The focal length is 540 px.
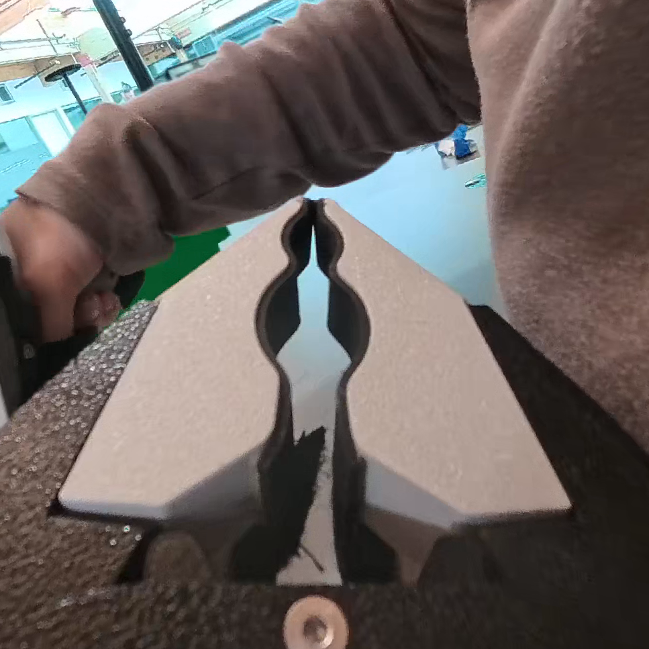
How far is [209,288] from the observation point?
9.9 centimetres

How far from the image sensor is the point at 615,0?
0.070 m

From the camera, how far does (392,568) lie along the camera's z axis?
0.189m

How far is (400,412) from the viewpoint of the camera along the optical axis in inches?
3.09

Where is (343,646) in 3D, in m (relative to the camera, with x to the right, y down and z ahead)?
(0.002, 0.029, 0.054)

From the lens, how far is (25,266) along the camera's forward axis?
223 millimetres

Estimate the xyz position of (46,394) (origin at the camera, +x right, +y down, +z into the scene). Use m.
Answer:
(-0.041, 0.009, 0.079)

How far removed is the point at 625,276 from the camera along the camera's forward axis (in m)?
0.101

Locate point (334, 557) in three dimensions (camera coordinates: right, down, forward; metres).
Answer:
(0.003, 0.080, 0.205)

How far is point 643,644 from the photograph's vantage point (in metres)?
0.058

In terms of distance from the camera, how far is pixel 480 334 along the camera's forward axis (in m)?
0.091

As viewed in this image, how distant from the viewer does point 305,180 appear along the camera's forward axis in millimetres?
307
